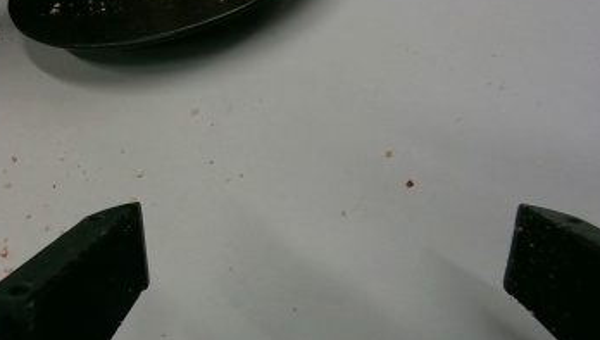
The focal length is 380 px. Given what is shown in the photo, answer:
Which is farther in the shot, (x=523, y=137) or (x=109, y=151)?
(x=109, y=151)

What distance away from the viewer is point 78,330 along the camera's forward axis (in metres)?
0.062

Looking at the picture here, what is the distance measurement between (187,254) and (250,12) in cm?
15.4

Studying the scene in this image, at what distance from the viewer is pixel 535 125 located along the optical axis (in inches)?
5.74

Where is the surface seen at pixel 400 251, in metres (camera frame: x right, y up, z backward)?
(0.033, -0.026, -0.122)

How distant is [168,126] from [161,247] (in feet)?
0.206

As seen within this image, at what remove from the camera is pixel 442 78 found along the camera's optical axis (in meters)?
0.168

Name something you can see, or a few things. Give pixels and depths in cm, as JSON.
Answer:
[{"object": "tabletop", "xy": [356, 147], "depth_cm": 15.1}]

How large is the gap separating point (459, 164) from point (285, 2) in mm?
146

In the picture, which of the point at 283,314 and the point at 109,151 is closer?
the point at 283,314

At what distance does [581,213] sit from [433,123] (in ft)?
0.192

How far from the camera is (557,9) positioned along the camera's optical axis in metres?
0.186

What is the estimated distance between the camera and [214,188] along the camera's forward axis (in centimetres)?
14.8

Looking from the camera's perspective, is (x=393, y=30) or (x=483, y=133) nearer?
(x=483, y=133)

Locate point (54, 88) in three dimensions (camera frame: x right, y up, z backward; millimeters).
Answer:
(-137, 45, -205)

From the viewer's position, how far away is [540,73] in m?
0.162

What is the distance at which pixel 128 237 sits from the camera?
0.080m

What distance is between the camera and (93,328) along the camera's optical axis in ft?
0.216
